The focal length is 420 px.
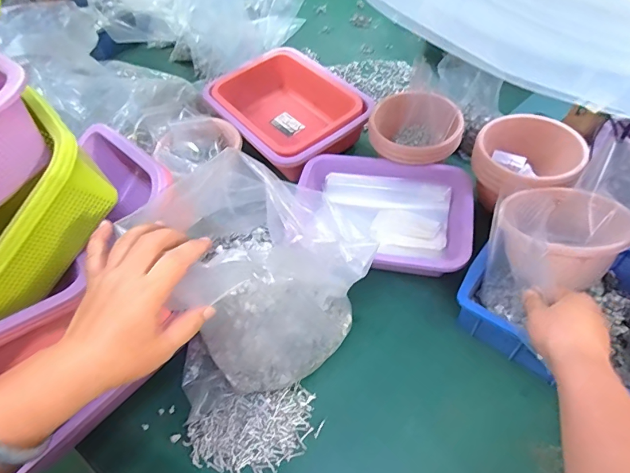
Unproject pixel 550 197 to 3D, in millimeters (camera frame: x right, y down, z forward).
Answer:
(317, -53, 565)

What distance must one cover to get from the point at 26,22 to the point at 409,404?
0.790 metres

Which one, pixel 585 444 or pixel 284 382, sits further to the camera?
pixel 284 382

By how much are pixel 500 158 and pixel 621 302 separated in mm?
271

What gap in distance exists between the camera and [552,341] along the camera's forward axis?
1.185 feet

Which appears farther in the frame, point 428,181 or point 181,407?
point 428,181

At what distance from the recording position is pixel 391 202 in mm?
698

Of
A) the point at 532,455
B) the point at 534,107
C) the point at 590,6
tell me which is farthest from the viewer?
the point at 534,107

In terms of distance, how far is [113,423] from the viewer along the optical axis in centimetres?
54.0

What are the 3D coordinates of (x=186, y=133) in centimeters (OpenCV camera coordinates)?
(-22.8, -18.3, 74.7)

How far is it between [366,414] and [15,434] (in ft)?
1.265

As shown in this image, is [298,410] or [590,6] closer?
[590,6]

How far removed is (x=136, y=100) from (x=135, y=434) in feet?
1.742

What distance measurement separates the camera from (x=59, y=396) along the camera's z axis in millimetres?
286

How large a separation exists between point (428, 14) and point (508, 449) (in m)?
0.485

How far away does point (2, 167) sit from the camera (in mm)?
332

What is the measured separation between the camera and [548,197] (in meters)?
0.565

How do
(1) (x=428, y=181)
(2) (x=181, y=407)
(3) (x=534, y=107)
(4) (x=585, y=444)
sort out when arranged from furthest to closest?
(3) (x=534, y=107) > (1) (x=428, y=181) > (2) (x=181, y=407) > (4) (x=585, y=444)

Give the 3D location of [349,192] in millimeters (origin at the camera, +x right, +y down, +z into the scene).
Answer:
(57, -75, 707)

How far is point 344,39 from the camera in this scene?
1.024 metres

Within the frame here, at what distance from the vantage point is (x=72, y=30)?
0.685 metres

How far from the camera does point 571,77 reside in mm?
220

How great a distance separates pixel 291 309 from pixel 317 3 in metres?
0.932
